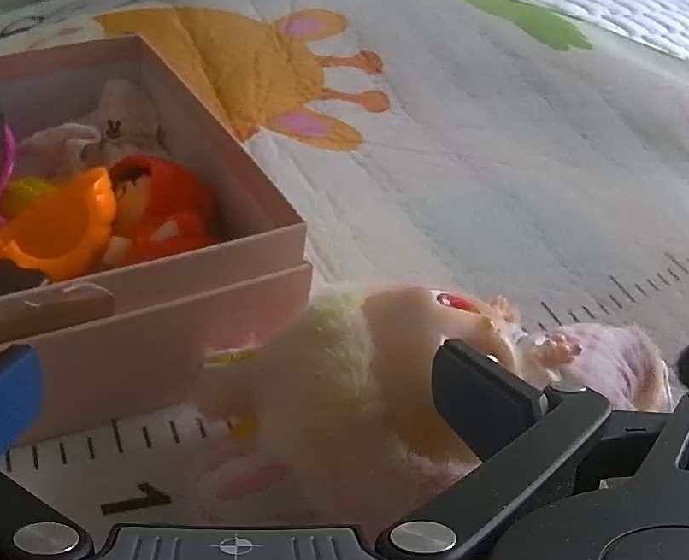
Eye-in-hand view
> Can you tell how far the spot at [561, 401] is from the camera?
Roughly 99 millimetres.
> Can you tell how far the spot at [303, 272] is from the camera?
Roughly 209 millimetres.
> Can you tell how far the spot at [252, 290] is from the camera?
Roughly 201 millimetres.
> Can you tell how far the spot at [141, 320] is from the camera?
Roughly 183 millimetres.
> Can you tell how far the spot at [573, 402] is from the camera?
Roughly 97 millimetres.
